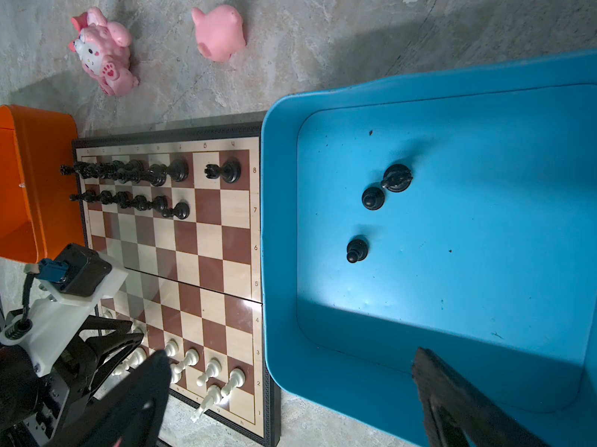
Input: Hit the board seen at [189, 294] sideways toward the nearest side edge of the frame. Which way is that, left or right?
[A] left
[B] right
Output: [A] left
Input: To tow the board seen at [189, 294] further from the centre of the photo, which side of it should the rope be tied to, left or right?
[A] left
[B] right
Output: [A] left
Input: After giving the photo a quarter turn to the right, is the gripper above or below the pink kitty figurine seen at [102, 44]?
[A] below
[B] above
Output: [A] below
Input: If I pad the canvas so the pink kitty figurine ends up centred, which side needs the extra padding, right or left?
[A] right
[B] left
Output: [B] left
